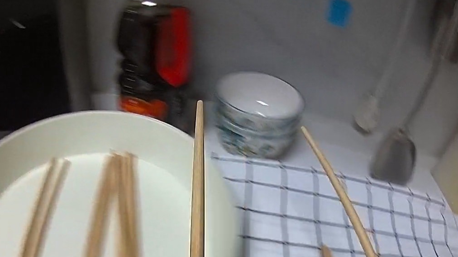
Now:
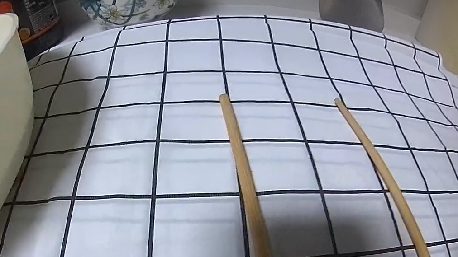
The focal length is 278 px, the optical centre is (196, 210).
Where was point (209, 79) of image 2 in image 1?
[311, 227]
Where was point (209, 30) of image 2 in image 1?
[309, 183]
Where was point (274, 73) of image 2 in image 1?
[344, 227]
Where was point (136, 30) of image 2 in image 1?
[261, 168]
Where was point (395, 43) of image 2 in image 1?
[416, 197]
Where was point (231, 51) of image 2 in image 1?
[321, 205]
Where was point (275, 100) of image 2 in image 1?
[344, 249]
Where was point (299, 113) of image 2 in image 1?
out of view
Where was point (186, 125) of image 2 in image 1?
out of view
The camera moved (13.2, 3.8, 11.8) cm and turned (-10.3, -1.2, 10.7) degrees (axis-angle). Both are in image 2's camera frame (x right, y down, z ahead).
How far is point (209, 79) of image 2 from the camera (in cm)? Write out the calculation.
In image 1: (311, 227)
Lens distortion: too large to triangulate
Estimated depth ≈ 19.7 cm
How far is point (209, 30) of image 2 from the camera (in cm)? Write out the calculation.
In image 1: (309, 183)
Lens distortion: too large to triangulate
Estimated depth ≈ 21.2 cm
